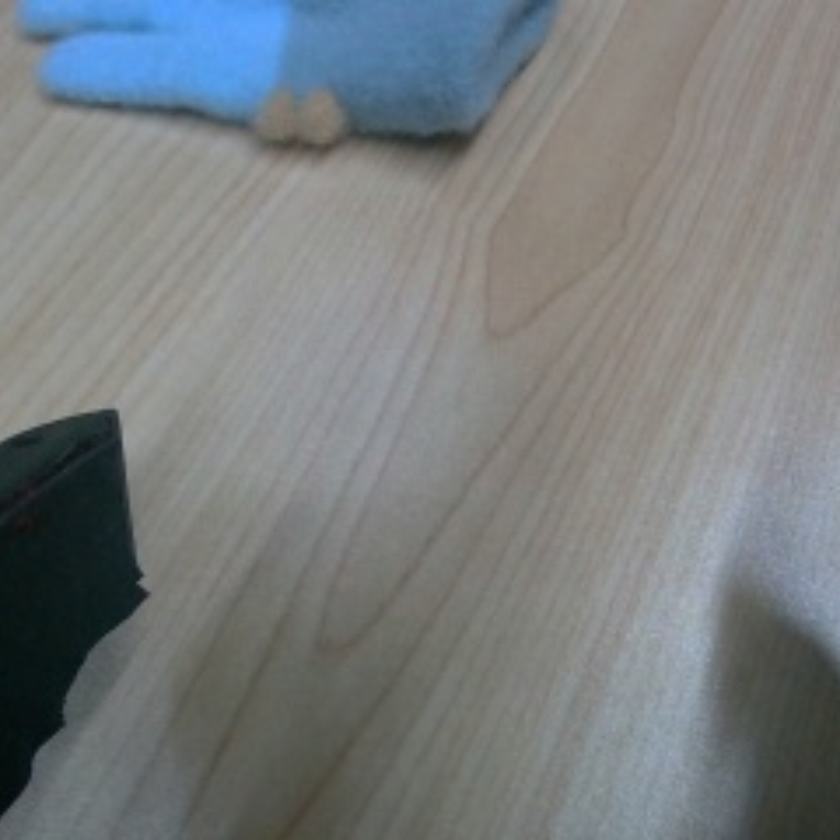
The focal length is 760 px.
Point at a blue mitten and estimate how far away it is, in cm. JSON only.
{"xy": [309, 68], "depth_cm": 15.3}
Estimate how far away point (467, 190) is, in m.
0.15
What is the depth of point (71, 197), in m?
0.15
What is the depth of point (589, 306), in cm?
13.3
